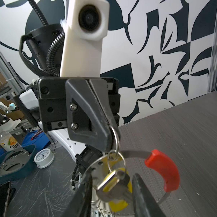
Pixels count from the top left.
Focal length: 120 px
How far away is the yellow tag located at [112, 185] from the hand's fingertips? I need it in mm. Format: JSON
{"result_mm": 7}
